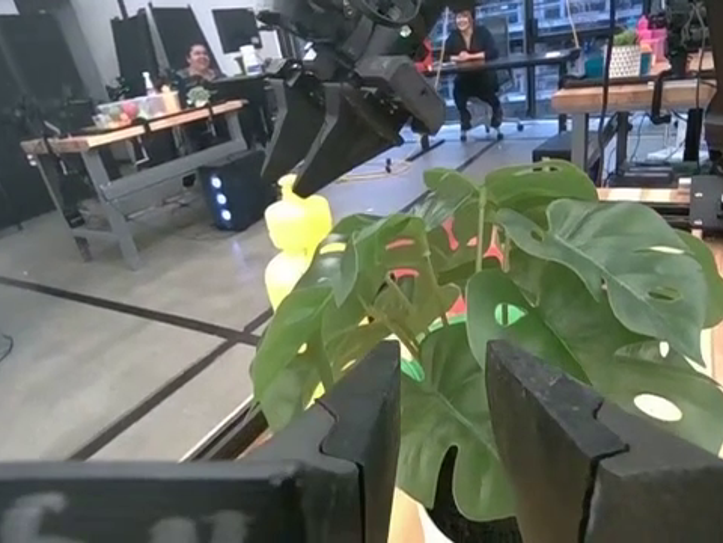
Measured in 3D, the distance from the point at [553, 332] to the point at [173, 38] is 4.14 meters.
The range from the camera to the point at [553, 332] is 0.15 meters.
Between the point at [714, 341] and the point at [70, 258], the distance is 4.22 meters.
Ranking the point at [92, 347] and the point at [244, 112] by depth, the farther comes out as the point at [244, 112].
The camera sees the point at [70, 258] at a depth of 3.82 meters.
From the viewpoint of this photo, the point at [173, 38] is 3.65 meters away.
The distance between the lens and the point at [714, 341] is 0.41 meters.
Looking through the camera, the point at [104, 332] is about 2.62 meters away.
